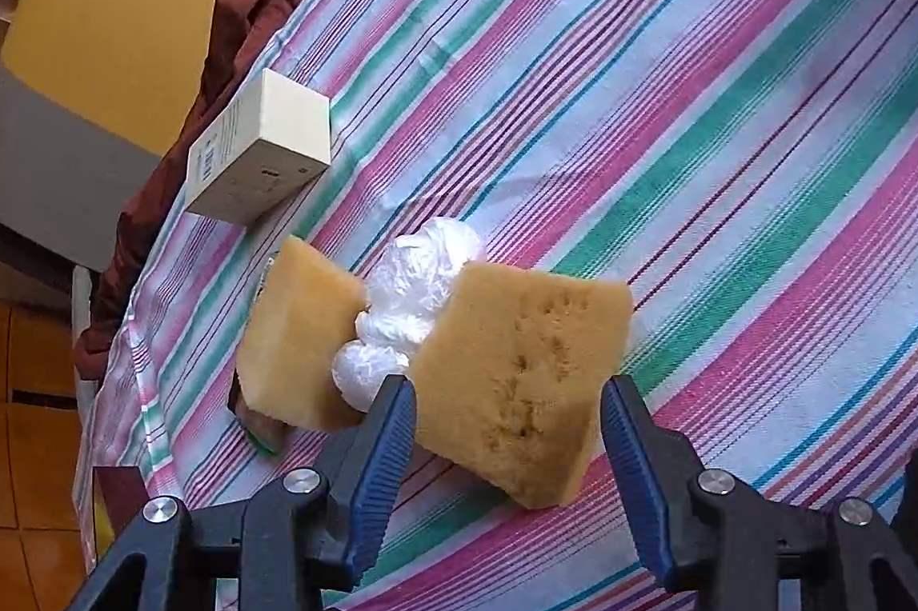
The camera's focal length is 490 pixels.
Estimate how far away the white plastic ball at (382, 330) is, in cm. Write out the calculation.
Actual size ≈ 8.1 cm
Opposite edges: (342, 395), (453, 219)
Size in pixels = √((453 − 342)² + (395 − 219)²) = 208 px
Depth = focal length × actual size / size in pixels = 490 × 8.1 / 208 = 19.1 cm
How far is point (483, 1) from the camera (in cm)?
22.8
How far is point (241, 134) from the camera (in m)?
0.248
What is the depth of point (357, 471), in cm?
8.0
